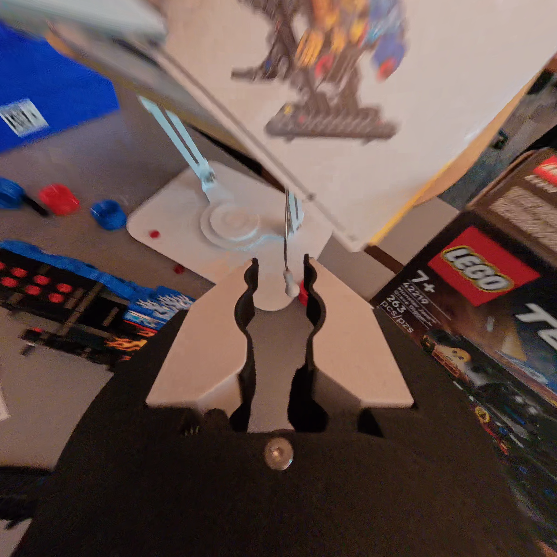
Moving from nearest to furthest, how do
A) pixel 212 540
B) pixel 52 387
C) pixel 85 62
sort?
pixel 212 540 < pixel 85 62 < pixel 52 387

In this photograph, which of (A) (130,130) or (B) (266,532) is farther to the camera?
(A) (130,130)

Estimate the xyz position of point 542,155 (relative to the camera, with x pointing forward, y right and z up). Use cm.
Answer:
(11.8, 12.7, 5.9)

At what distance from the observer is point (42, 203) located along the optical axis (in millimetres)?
313

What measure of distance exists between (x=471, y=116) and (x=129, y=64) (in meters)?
0.188

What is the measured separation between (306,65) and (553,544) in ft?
1.026

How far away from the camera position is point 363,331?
0.083m

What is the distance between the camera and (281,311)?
272 millimetres

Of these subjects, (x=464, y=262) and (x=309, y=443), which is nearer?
(x=309, y=443)

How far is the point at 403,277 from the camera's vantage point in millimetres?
143

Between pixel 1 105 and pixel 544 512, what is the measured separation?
0.643 m

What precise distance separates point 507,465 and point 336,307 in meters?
0.171

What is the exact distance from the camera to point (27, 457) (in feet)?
0.627

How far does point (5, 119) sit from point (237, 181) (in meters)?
0.300

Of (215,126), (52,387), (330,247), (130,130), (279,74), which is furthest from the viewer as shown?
(130,130)

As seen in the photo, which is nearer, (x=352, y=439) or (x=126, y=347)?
(x=352, y=439)

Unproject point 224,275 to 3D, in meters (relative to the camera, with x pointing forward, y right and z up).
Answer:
(0.285, -0.062, 0.003)

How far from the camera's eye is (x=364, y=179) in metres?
0.113

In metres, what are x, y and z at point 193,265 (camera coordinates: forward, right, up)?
(0.287, -0.098, 0.014)

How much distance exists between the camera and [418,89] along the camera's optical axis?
3.99 inches

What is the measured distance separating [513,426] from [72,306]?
0.280 meters

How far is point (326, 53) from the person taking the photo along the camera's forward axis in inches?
3.96

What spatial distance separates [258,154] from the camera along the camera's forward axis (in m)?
0.113
